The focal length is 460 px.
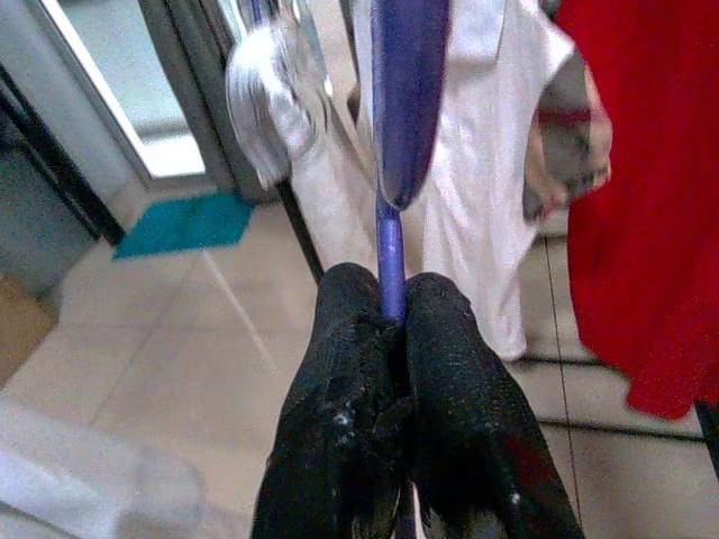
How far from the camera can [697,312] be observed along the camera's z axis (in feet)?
1.756

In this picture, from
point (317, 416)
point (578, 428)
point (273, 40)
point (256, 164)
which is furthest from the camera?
point (578, 428)

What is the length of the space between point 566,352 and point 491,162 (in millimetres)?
612

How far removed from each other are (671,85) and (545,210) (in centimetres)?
17.0

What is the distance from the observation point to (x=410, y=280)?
96 millimetres

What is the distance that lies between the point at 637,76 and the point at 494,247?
23.3 centimetres

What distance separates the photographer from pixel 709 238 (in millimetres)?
470

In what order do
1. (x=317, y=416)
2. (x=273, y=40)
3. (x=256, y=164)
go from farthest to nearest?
(x=256, y=164) > (x=273, y=40) > (x=317, y=416)

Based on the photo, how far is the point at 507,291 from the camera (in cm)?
63.8

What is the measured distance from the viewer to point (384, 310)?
84 mm

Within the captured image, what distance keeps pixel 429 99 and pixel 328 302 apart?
40 mm

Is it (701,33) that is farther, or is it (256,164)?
(256,164)

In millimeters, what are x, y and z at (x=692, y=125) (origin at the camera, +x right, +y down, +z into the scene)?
(325, -136, 442)

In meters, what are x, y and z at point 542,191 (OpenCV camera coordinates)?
(0.176, -0.070, 0.440)

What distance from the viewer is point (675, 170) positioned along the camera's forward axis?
1.552ft

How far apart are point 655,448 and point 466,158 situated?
660mm

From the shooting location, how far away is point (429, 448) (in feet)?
0.195

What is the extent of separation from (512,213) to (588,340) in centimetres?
43.6

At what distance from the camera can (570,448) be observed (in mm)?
816

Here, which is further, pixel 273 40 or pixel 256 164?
pixel 256 164

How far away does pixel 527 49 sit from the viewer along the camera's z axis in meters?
0.372

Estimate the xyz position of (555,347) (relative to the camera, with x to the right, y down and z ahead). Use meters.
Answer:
(0.407, 0.176, 0.945)

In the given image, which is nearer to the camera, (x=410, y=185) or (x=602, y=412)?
(x=410, y=185)
